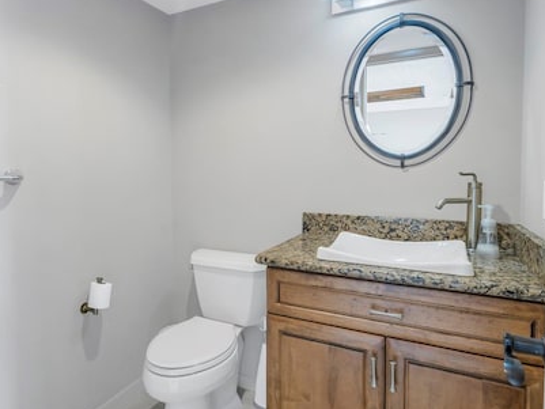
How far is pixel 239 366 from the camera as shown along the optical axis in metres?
2.20

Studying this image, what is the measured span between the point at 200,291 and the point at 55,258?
0.75 meters

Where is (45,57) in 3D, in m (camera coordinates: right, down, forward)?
(-0.95, -0.62, 1.46)

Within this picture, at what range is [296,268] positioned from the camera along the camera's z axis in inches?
55.4

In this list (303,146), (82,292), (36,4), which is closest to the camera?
(36,4)

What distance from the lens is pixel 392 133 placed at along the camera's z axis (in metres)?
1.85

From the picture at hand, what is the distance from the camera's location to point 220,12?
6.91ft

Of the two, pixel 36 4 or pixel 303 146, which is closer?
pixel 36 4

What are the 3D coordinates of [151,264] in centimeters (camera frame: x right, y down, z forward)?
(-71, 34, 214)

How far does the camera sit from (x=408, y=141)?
1829 millimetres

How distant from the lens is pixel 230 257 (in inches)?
78.6

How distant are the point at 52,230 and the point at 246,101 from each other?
1.18 metres

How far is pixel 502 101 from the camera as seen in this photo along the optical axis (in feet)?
5.54

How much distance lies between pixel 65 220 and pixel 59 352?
580 mm

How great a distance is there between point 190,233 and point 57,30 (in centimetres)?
126

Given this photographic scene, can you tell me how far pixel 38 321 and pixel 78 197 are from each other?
552mm

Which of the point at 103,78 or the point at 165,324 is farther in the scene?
the point at 165,324

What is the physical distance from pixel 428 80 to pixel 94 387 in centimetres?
211

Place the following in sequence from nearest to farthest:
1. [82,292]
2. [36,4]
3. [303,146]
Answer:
[36,4]
[82,292]
[303,146]

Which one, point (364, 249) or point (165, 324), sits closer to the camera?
point (364, 249)

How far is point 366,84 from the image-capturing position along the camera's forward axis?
187 cm

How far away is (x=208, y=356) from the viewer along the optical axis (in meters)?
1.59

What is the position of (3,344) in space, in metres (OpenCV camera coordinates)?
(-1.03, 0.54, 1.34)
